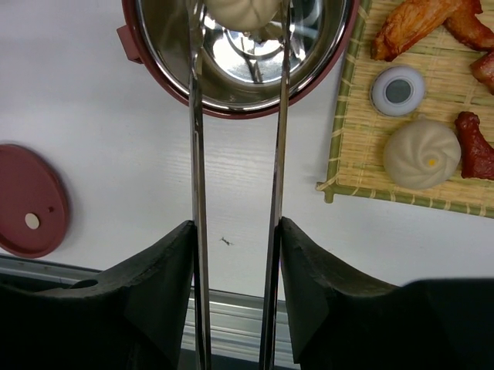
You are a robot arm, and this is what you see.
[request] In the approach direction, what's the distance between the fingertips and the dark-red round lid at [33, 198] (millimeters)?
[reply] 148 millimeters.
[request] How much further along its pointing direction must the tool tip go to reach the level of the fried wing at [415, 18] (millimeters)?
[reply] 151 millimeters.
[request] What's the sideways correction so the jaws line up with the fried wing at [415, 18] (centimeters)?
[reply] 12.6 centimeters to the right.
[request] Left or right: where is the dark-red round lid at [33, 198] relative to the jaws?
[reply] Left.
